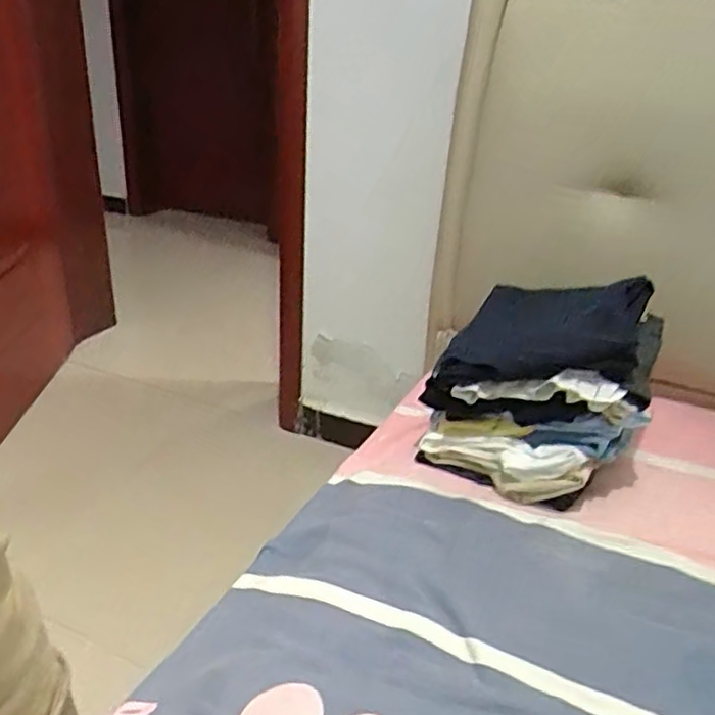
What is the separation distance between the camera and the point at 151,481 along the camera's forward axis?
224.9 centimetres

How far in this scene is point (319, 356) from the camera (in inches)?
72.14

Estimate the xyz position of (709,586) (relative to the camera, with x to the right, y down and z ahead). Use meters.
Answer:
(0.427, 0.278, 0.840)

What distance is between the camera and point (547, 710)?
66.4 centimetres

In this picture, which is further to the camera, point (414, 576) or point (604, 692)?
point (414, 576)

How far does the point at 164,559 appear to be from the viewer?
2228 millimetres

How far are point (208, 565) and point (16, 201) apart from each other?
1.216 metres

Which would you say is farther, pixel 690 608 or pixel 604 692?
pixel 690 608

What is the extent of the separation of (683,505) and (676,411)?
32.9 cm

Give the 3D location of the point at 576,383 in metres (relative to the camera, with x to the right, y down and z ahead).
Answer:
(0.282, 0.034, 0.893)

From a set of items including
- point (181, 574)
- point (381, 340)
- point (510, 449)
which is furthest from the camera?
point (181, 574)

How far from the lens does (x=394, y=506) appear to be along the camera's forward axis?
0.942 metres

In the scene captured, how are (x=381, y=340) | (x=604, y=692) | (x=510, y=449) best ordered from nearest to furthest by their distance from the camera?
(x=604, y=692), (x=510, y=449), (x=381, y=340)

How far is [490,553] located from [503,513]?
0.306ft

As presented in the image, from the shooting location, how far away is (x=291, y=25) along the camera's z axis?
4.893ft

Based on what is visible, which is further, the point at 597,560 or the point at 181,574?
the point at 181,574

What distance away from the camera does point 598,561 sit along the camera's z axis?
850 millimetres

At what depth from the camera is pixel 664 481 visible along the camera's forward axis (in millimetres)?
1024

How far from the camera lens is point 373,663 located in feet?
2.269

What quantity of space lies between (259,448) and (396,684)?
1460mm

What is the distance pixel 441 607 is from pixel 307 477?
1.292m

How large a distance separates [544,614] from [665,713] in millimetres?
147

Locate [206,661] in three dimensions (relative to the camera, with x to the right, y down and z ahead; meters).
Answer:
(-0.157, 0.316, 0.720)
